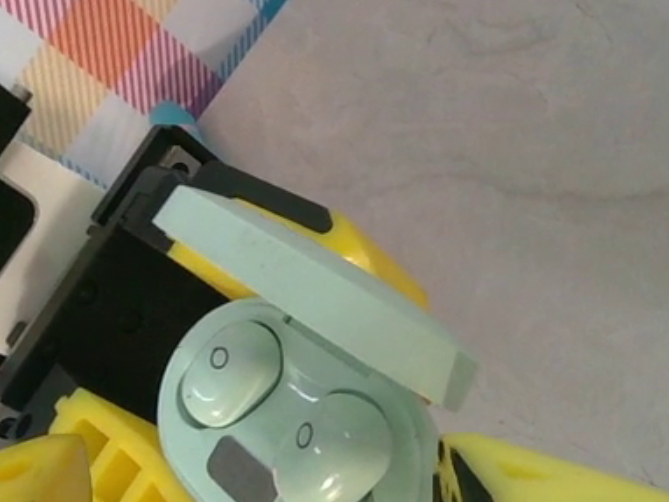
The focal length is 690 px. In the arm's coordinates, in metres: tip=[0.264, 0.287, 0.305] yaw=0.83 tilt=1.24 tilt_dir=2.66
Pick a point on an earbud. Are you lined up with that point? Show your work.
Earbud: pixel (333, 460)
Spot straight below the gripper: (322, 497)
Gap right in the picture ≈ 0.003 m
Gap up in the picture ≈ 0.004 m
Picture right, in the arm's axes = (cos(yaw), sin(yaw)) = (cos(0.83), sin(0.83)) = (0.675, 0.738)
Picture up, in the arm's axes = (-sin(yaw), cos(yaw)) = (-0.738, 0.675)
Move = gap right * picture right + gap up * picture up = 0.003 * (0.675, 0.738) + 0.004 * (-0.738, 0.675) = (-0.001, 0.005) m
Target = tip + move = (0.264, 0.287) + (-0.001, 0.005) = (0.263, 0.292) m
Length of the move = sqrt((-0.001)^2 + 0.005^2) = 0.005 m
Lined up (within 0.02 m)? 0.005 < 0.02, so yes
